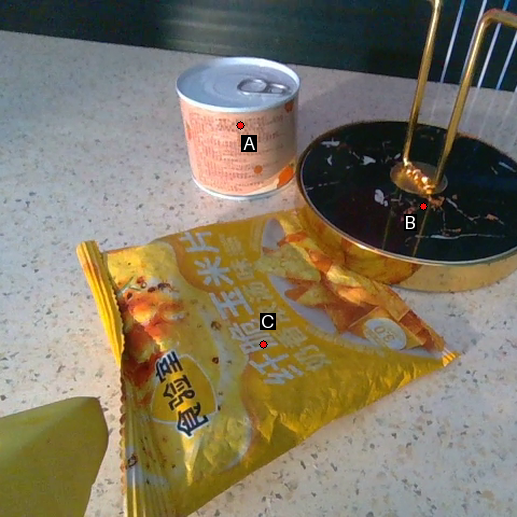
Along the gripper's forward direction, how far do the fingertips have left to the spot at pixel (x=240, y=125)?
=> In the gripper's forward direction, the gap from the tips to the spot at pixel (x=240, y=125) measures 0.181 m.
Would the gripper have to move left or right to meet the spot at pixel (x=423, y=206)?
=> To line up with the spot at pixel (x=423, y=206), the gripper must shift right.
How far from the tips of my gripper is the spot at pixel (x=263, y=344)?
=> Measured from the fingertips, the spot at pixel (x=263, y=344) is 0.080 m away.
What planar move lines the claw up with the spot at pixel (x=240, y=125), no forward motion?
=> The lateral and vertical move bringing the gripper in line with the spot at pixel (x=240, y=125) is 0.040 m left and 0.036 m up.
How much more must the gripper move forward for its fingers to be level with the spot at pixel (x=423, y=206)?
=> Along the tool axis, the spot at pixel (x=423, y=206) sits beyond the tool tip by 0.168 m.
